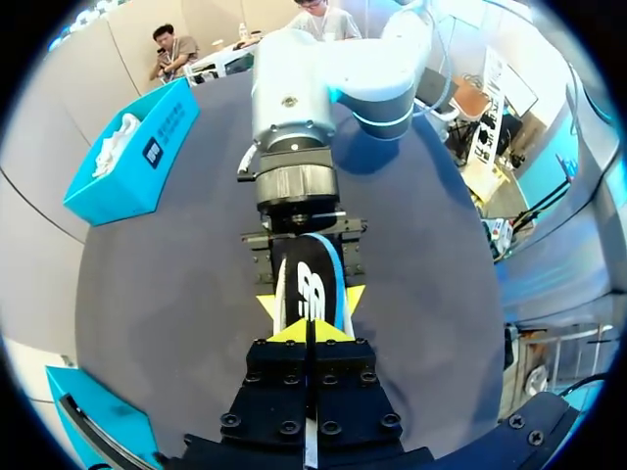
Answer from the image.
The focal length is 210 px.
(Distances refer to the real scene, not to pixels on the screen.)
| distance between the point at <144, 208> and the point at <338, 128> | 17.3 in |
| distance between the point at <387, 104> and the point at <313, 101> | 3.7 in |
| distance between the point at <254, 364> and the point at <279, 195> | 4.2 in |
| the point at <387, 104> depth value | 7.7 in |
| farther from viewpoint the point at <144, 208> vs the point at <338, 128> | the point at <338, 128> |
| depth to the point at <279, 195> | 5.5 in |
| distance from camera to the point at <254, 364> | 2.9 in |
| deeper object, the point at <313, 101> vs the point at <227, 225> | the point at <227, 225> |
